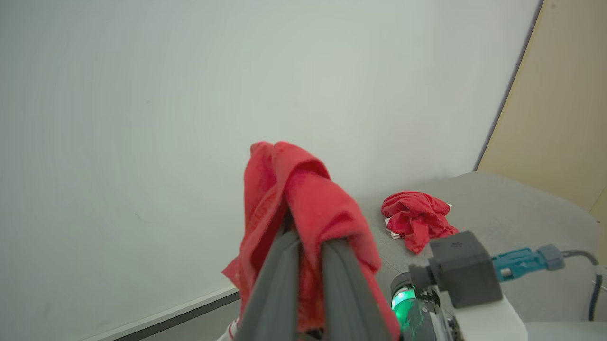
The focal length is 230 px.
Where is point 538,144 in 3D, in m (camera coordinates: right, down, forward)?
(1.244, -0.190, 1.177)

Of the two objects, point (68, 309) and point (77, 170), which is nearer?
point (77, 170)

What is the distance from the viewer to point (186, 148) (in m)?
0.498

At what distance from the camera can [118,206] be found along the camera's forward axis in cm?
46.5

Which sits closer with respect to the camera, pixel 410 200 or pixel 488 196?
pixel 410 200

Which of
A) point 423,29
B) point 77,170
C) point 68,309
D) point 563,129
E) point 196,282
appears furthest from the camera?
point 563,129

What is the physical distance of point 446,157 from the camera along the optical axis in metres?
1.222

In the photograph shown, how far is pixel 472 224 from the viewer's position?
63.1cm

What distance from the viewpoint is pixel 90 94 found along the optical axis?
1.234 feet

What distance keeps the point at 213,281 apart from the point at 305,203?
71.3cm

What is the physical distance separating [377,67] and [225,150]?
1.725 ft

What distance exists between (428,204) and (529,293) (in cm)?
25.6

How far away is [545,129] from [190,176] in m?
1.657

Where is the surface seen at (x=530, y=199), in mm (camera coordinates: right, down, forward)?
(794, 67, 782)

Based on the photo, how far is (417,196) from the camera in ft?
1.909

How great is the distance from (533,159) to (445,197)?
88.7cm

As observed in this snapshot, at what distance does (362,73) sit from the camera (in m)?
0.691

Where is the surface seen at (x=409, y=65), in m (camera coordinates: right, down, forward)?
(0.362, -0.397, 0.789)

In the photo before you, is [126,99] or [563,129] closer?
[126,99]

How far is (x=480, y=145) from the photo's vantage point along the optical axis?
4.748 ft

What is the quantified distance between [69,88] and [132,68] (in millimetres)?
100

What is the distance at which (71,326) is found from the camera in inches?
19.44

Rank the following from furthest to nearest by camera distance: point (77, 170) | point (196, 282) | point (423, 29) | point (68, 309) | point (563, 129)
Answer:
point (563, 129) > point (423, 29) > point (196, 282) > point (68, 309) > point (77, 170)
